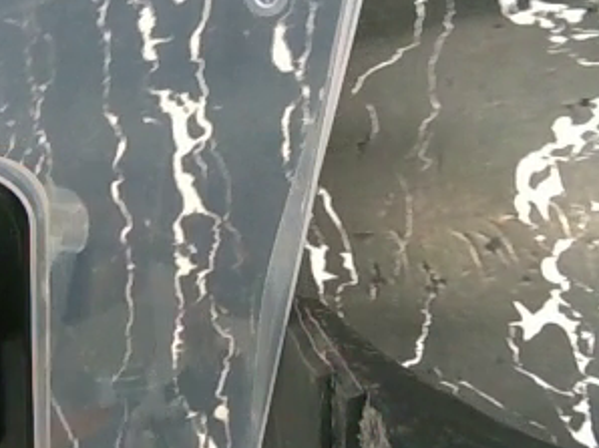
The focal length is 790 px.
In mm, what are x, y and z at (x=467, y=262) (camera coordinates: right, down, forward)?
(65, 15, 325)

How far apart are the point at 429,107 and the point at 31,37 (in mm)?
180

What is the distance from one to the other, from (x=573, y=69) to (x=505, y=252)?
74 mm

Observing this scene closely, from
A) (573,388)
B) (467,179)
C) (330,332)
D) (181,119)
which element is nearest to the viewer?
(330,332)

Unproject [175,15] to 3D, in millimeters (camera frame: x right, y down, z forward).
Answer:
(-32, -54, 201)

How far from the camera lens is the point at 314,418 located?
0.110 meters

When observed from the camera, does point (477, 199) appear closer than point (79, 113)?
No

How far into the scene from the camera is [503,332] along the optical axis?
31.7cm

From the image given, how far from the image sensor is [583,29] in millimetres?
320

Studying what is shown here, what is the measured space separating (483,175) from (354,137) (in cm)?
5.5

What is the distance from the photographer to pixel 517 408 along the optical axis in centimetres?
31.3

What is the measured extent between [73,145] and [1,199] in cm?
11.9

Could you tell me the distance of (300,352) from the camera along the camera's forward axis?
0.390ft

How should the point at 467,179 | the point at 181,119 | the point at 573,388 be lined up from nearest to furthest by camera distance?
the point at 181,119 < the point at 573,388 < the point at 467,179

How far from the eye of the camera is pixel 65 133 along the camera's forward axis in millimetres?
206

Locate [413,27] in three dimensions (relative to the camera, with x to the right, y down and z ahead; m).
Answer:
(0.046, -0.083, 0.342)

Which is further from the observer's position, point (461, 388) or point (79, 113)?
point (461, 388)

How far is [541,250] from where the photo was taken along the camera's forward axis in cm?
31.6

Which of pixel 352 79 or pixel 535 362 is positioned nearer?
pixel 535 362

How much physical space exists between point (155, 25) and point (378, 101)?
158 mm

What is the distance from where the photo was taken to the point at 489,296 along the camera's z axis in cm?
32.1

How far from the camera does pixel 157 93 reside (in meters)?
0.202

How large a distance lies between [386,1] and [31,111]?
7.43 inches
